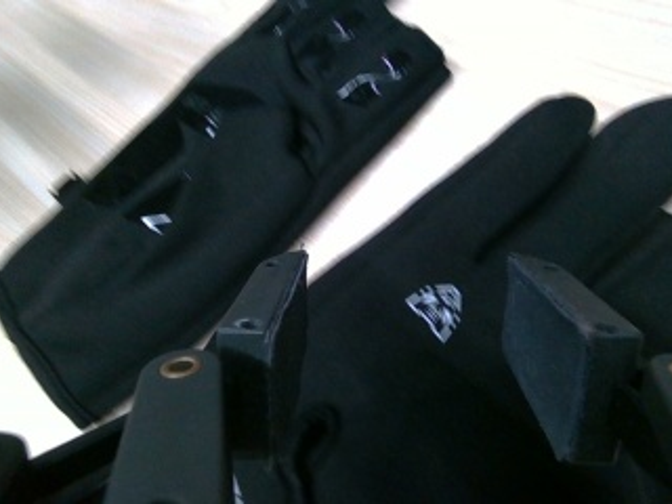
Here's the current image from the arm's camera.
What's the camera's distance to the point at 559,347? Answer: The point at 559,347 sits about 71 millimetres away.
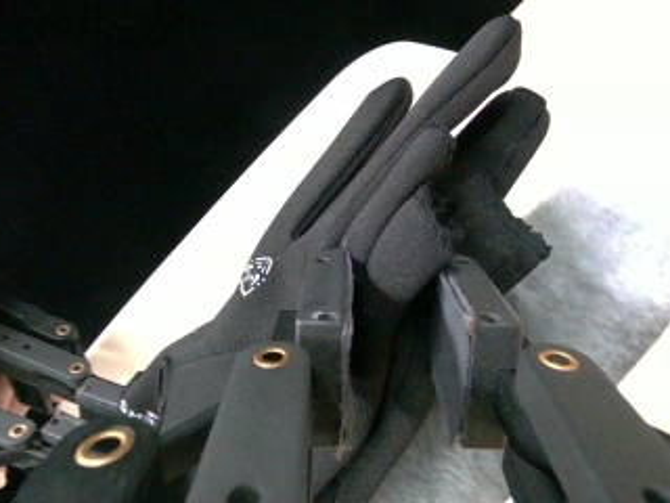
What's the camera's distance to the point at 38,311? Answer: The point at 38,311 sits about 213 millimetres away.
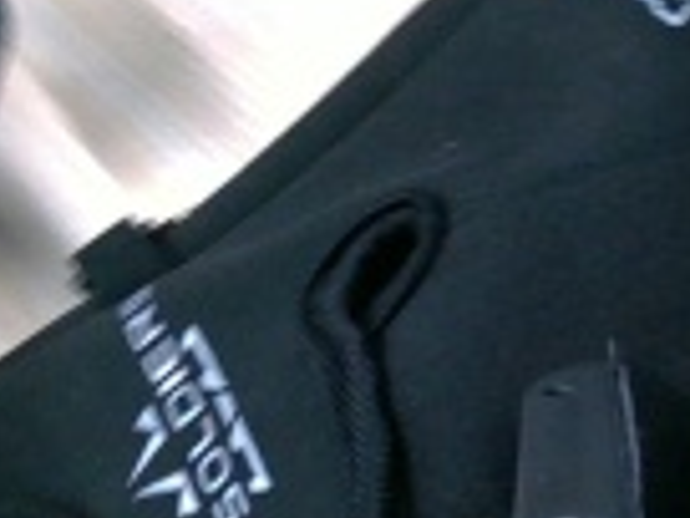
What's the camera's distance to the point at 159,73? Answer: The point at 159,73 sits about 212 millimetres away.
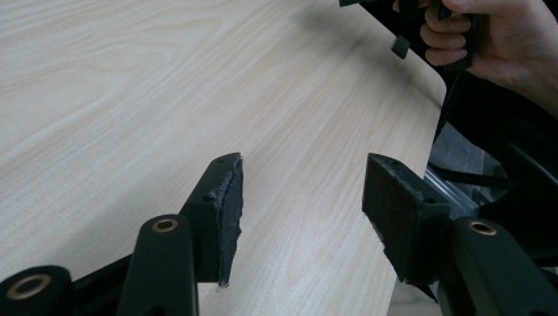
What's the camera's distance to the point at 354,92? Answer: The point at 354,92 sits about 284 millimetres away.
